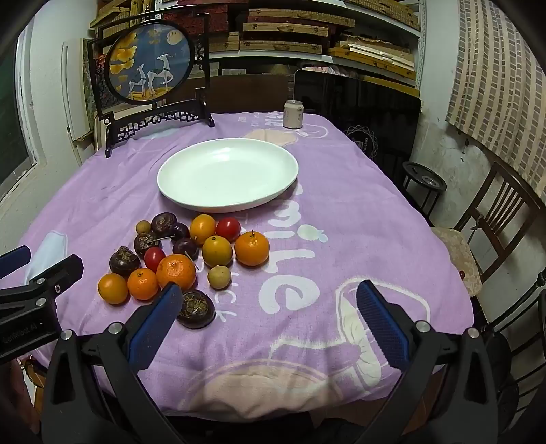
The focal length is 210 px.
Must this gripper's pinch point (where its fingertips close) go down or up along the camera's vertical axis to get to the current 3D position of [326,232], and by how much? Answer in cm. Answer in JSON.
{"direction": "up", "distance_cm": 2.4}

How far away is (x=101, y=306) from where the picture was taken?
17.4 centimetres

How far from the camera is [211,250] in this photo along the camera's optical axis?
0.738 feet

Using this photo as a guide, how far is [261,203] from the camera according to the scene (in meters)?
0.300

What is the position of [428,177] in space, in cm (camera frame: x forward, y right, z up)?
(111.8, 108.1, 31.4)

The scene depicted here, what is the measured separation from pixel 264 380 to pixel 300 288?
0.358 feet

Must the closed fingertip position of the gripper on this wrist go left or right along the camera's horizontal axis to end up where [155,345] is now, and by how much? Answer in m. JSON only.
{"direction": "left", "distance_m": 0.051}

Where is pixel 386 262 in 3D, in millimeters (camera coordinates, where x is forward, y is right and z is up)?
(244, 153, -52)

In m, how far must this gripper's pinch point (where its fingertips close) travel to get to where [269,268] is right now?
0.117

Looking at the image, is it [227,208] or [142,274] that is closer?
[142,274]

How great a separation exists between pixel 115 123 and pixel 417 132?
1.905 meters

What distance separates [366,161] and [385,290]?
1.133ft

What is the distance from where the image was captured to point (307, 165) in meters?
0.431

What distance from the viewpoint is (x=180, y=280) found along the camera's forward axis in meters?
0.197

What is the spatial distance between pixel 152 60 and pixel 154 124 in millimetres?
237

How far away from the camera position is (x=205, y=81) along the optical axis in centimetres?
58.4

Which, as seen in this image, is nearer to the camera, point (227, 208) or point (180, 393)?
point (180, 393)

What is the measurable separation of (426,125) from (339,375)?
5.790 ft

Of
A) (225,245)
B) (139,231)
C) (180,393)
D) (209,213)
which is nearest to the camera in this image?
(180,393)

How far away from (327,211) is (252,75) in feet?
3.953

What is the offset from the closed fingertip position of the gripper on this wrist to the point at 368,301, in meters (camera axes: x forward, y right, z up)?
(-0.036, 0.048, -0.003)

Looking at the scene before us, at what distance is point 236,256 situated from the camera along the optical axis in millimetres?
240

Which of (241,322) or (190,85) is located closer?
(241,322)

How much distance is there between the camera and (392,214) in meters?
0.315

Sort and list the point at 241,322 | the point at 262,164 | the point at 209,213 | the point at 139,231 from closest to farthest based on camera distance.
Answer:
the point at 241,322 → the point at 139,231 → the point at 209,213 → the point at 262,164

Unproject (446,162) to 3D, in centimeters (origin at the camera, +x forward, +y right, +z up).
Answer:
(104.8, 124.9, 42.9)

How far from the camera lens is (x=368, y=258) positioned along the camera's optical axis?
0.251 meters
